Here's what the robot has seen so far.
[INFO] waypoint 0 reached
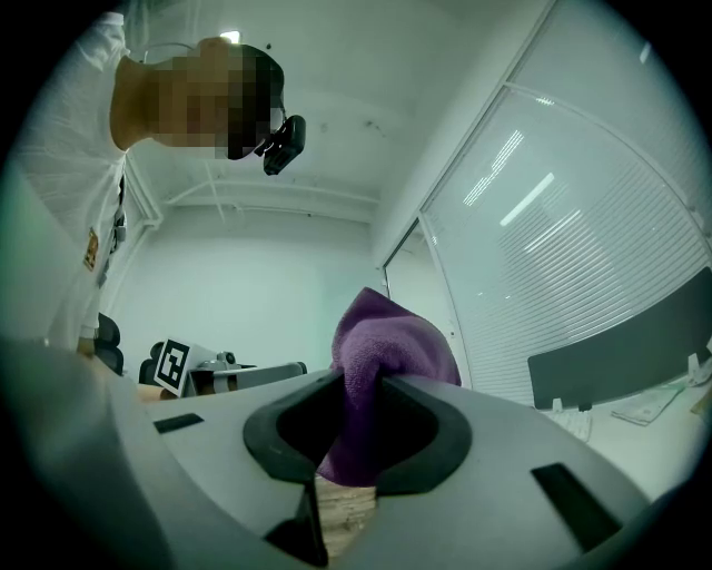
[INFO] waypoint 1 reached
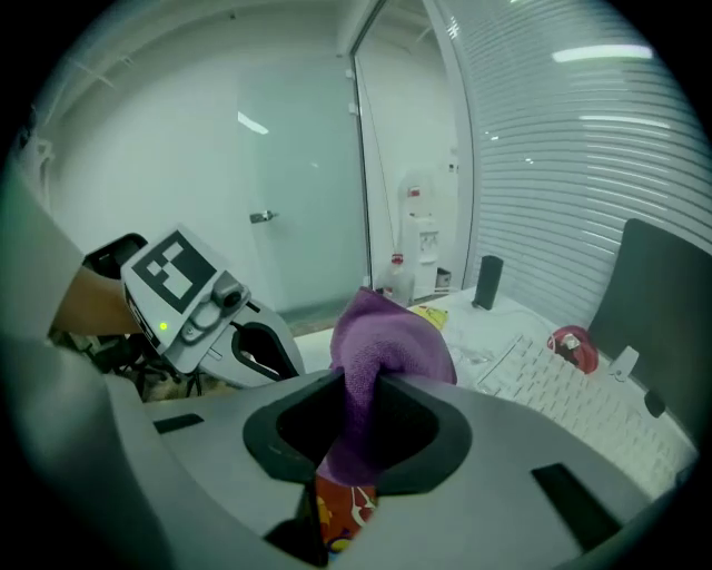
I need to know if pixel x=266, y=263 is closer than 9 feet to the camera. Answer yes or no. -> yes
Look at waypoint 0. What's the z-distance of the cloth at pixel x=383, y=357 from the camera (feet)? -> 0.3 feet
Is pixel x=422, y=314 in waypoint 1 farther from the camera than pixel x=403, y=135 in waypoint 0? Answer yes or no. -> no
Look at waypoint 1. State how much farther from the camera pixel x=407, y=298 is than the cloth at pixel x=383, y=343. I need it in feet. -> 5.5 feet
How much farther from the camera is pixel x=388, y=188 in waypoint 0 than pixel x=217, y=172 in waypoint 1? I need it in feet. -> 4.2 feet
